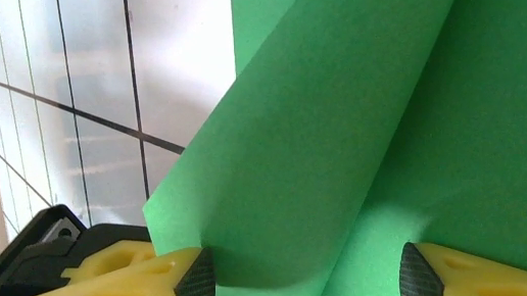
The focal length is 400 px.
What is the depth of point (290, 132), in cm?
7.8
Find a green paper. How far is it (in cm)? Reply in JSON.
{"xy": [266, 189], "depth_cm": 8.3}
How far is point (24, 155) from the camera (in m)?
0.408
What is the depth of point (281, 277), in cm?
9.2
